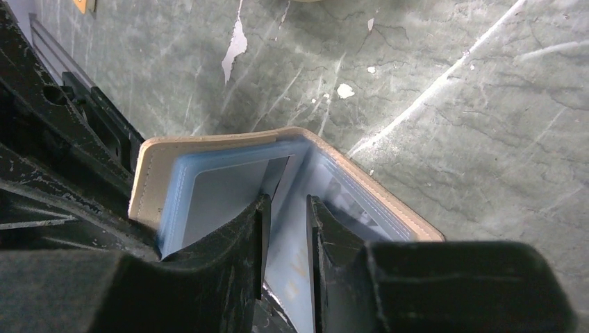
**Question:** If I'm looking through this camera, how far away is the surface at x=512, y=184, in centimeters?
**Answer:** It's 10.0 cm away.

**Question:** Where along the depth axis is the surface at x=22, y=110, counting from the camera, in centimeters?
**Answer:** Somewhere near 12.0 cm.

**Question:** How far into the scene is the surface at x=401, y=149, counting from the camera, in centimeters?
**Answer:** Estimated at 12.4 cm.

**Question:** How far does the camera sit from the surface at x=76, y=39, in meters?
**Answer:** 0.376 m from the camera.

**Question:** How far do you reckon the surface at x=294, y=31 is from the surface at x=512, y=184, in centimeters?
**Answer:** Roughly 11.4 cm in a straight line.

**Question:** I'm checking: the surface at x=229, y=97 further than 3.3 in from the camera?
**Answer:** yes

